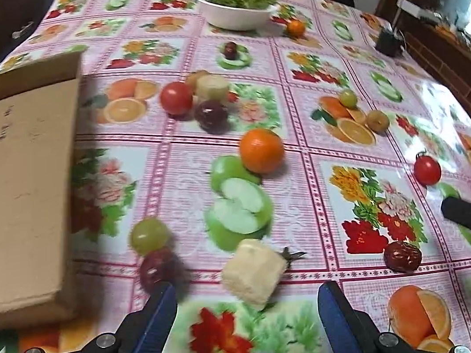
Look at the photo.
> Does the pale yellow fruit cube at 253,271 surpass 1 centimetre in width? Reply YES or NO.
YES
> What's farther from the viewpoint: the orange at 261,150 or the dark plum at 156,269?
the orange
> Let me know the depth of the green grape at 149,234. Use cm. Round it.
15 centimetres
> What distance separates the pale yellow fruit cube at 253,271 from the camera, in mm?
140 millimetres
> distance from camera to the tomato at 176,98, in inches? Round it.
9 inches
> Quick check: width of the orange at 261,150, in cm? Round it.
3 centimetres
